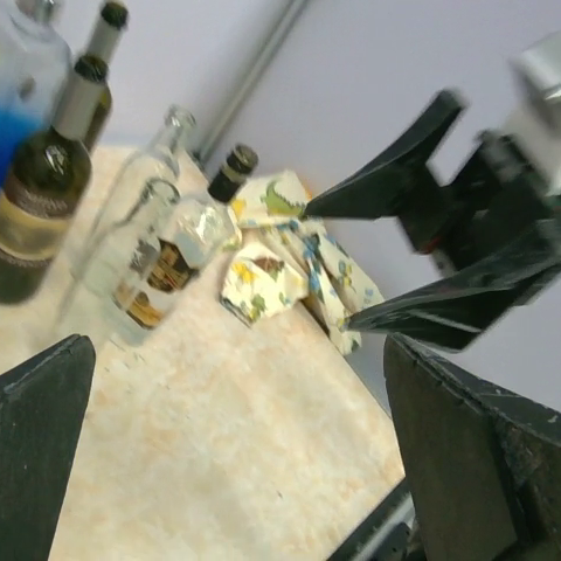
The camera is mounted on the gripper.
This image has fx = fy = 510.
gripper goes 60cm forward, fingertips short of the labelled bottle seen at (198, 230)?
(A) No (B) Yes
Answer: (A) No
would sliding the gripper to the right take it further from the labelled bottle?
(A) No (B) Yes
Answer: (B) Yes
